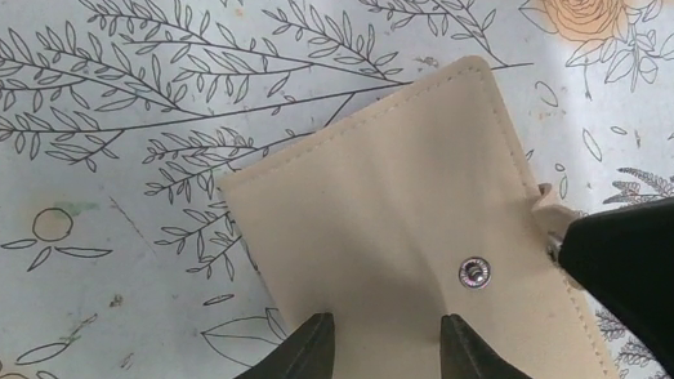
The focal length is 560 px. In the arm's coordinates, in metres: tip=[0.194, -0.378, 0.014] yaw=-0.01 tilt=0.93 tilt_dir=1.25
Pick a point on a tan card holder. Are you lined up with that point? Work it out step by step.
Tan card holder: pixel (402, 195)
Where the gripper would land if lowered vertically: (385, 324)
Gap right in the picture ≈ 0.003 m
Gap up in the picture ≈ 0.035 m
Picture right, in the arm's axes = (cos(yaw), sin(yaw)) = (cos(-0.01), sin(-0.01)) = (1.000, -0.010)
Picture up, in the arm's axes = (-sin(yaw), cos(yaw)) = (0.010, 1.000)
Move = gap right * picture right + gap up * picture up = 0.003 * (1.000, -0.010) + 0.035 * (0.010, 1.000) = (0.003, 0.035) m
Target = tip + move = (0.194, -0.378) + (0.003, 0.035) = (0.197, -0.343) m
Length of the move = sqrt(0.003^2 + 0.035^2) = 0.035 m
Lined up (within 0.02 m)? 0.035 >= 0.02, so no
